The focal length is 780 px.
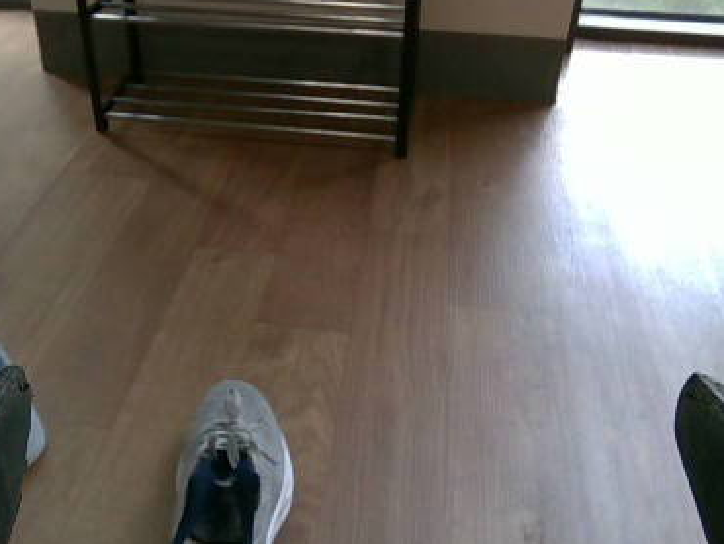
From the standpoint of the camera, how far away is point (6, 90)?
53.72 inches

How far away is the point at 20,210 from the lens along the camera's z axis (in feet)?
3.429

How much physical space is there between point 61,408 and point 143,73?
83.3 cm

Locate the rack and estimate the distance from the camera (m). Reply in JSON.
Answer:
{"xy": [407, 26], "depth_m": 1.182}

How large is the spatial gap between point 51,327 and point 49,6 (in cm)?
77.1

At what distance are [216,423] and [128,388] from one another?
18.4cm

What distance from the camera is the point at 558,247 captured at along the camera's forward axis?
3.388 ft

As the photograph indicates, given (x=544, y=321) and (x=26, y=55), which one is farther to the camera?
(x=26, y=55)

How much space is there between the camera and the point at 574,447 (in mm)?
765

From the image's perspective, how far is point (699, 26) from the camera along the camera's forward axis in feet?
5.448

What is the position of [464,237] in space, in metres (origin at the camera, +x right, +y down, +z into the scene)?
(0.133, -0.046, 1.038)

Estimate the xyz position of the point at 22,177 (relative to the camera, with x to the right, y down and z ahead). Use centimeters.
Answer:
(-50.8, -14.2, 111.9)

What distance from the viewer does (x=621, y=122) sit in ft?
4.412

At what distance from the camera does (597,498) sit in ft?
2.368

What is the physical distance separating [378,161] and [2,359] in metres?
0.645

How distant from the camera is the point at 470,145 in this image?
125.5cm

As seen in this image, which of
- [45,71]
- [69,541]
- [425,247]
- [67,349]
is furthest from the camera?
[45,71]

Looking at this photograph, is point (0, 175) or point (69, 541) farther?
point (0, 175)
